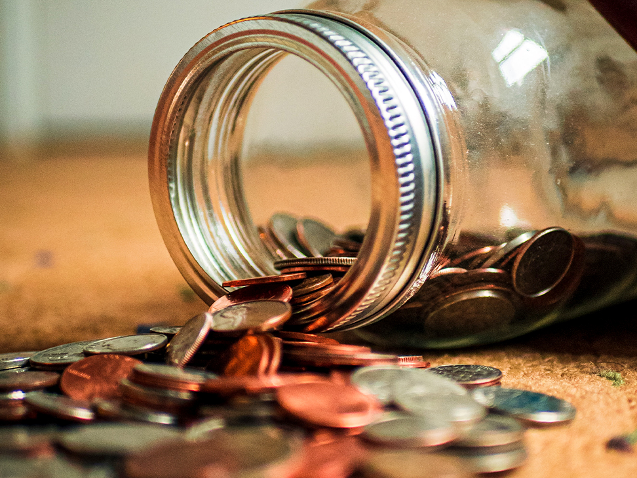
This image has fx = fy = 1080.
- depth at the copper penny at [328, 404]: 0.202m.
- viewer distance to the coin inside jar at [251, 317]: 0.230m.
- the silver coin at [116, 438] depth value: 0.196m.
- pixel [434, 168] depth estimate: 0.233m.
- pixel [521, 175] depth: 0.251m.
